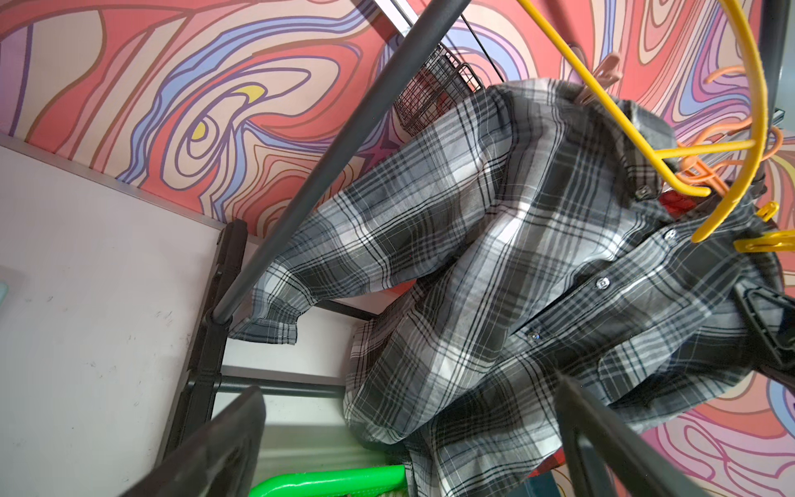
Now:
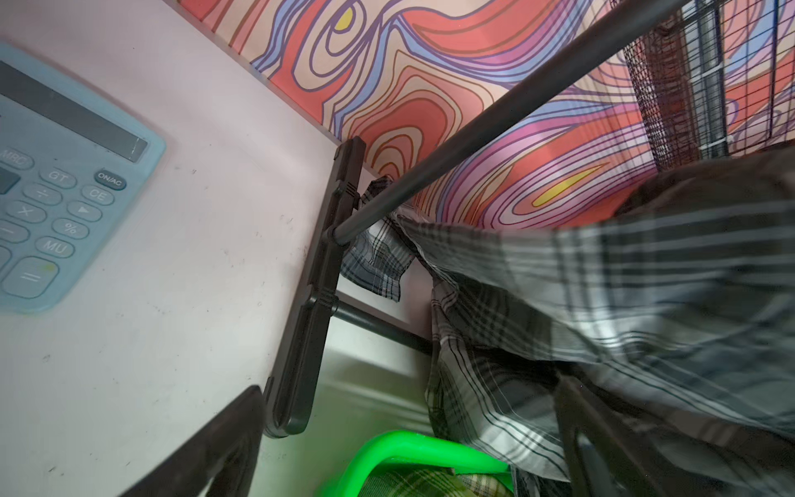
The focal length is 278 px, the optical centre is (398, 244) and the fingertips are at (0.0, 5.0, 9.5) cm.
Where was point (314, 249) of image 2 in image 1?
[195, 335]
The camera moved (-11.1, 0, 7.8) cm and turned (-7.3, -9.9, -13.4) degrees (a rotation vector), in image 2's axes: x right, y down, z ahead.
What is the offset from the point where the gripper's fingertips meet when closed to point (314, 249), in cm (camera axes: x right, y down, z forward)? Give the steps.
Same point in image 1: (195, 335)
Lens distortion: small
With the camera's turn undone = (195, 335) rotated by (7.3, 9.9, 13.4) degrees = (255, 252)
Shift in x = 255 - 314 = -59 px
Pixels from centre = 255 - 398 = -143 px
Depth = (focal length · move right - pixels from centre · move ahead) / shift = (278 · (-11.1) - (-143) · 7.8) / (-59) = (-3085.8 - (-1115.4)) / (-59) = -1970.4 / (-59) = 33.4 cm
Right of the camera = (x - centre x) · depth / focal length = (314 - 398) · 33.4 / 278 = -10.1 cm
Down from the camera = (y - centre y) · depth / focal length = (249 - 244) · 33.4 / 278 = 0.6 cm
Offset = (right, down, depth) - fingertips = (-10.1, 0.6, 33.4) - (0.0, 5.0, 9.5) = (-10.1, -4.4, 23.9) cm
Is that point where the fingertips would close? no
